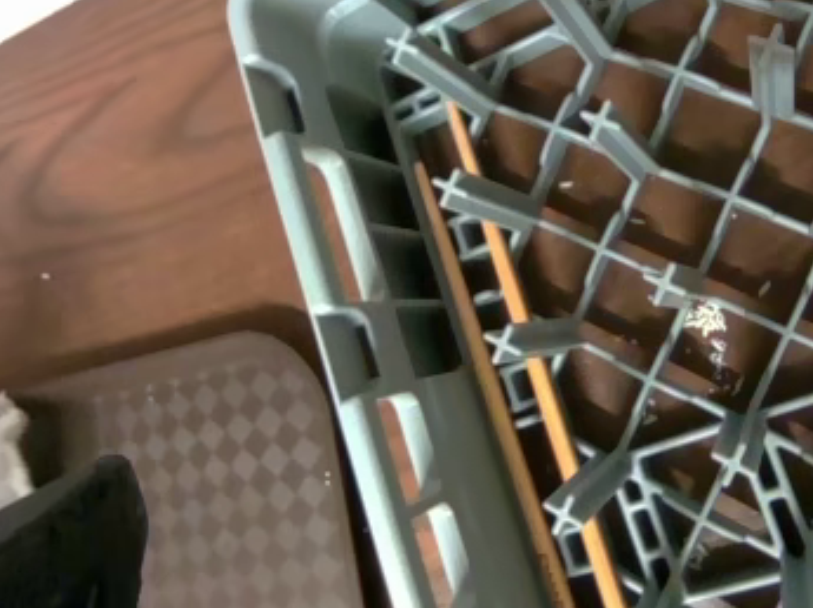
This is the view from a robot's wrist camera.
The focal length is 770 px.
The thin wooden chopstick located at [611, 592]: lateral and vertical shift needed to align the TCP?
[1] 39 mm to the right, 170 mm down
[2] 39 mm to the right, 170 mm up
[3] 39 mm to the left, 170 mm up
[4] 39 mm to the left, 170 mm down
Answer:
1
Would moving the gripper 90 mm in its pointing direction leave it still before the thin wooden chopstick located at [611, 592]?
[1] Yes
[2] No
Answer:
1
